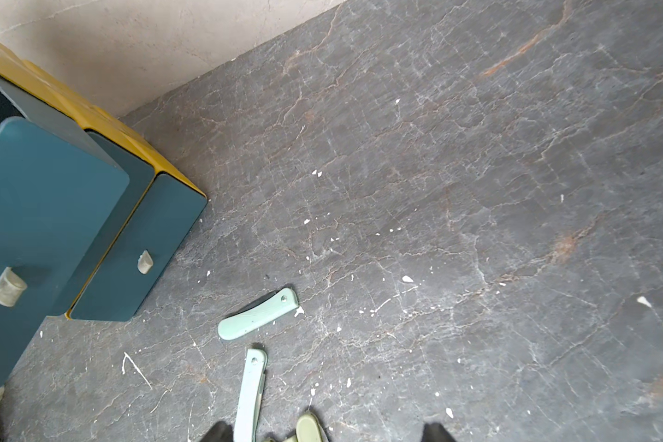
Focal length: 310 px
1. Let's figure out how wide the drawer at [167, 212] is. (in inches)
2.5 in
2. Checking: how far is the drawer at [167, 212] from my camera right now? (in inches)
14.1 in
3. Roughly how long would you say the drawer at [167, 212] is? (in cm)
18.0 cm
